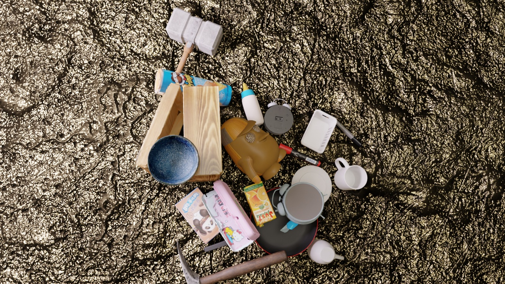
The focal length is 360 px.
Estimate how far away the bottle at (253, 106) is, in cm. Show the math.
Edges: (243, 82), (257, 125)
True size ≈ 14.7 cm
Size in pixels = √((257 - 243)² + (125 - 82)²) = 45 px
Depth = focal length · true size / size in pixels = 360 · 14.7 / 45 = 117.6 cm
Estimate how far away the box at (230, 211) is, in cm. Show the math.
Edges: (213, 183), (252, 242)
True size ≈ 20.6 cm
Size in pixels = √((252 - 213)² + (242 - 183)²) = 71 px
Depth = focal length · true size / size in pixels = 360 · 20.6 / 71 = 104.5 cm
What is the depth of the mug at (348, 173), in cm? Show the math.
Edges: (334, 175), (367, 175)
True size ≈ 10.5 cm
Size in pixels = 367 - 334 = 33 px
Depth = focal length · true size / size in pixels = 360 · 10.5 / 33 = 114.5 cm
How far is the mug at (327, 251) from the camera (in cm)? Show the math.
Edges: (309, 256), (343, 256)
True size ≈ 10.6 cm
Size in pixels = 343 - 309 = 34 px
Depth = focal length · true size / size in pixels = 360 · 10.6 / 34 = 112.2 cm
